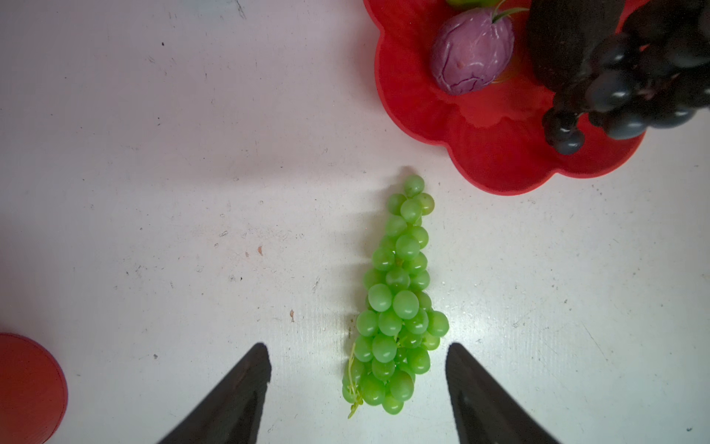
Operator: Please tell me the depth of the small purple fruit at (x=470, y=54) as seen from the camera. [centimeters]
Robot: 17.9cm
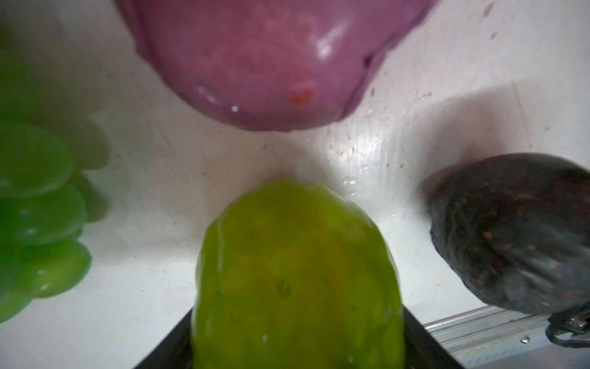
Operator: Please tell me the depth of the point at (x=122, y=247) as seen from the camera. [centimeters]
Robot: 9.8cm
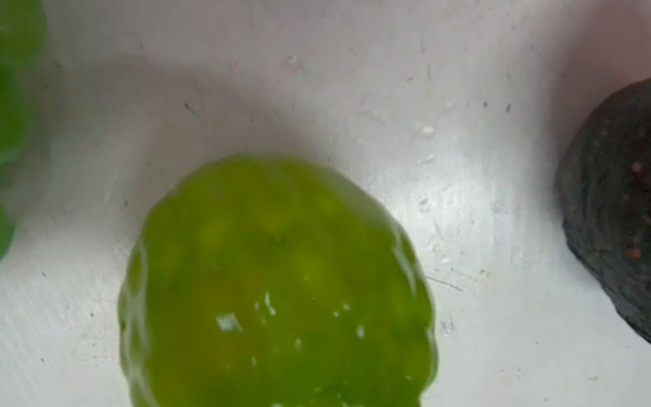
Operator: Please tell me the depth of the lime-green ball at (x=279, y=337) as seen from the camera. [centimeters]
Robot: 9.2cm
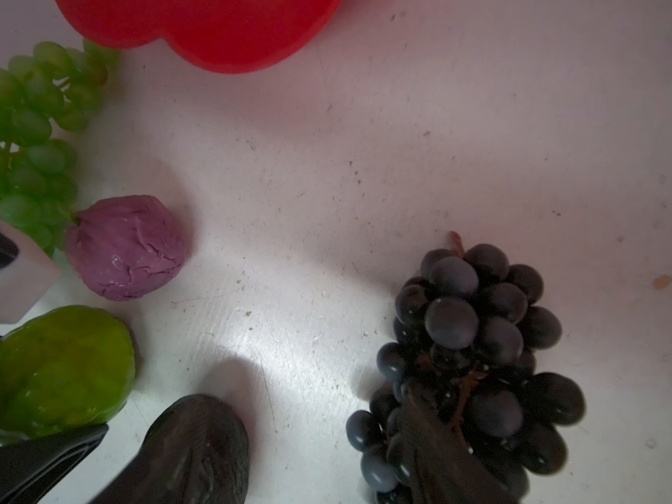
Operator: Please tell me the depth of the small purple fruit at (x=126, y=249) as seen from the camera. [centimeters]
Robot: 13.7cm
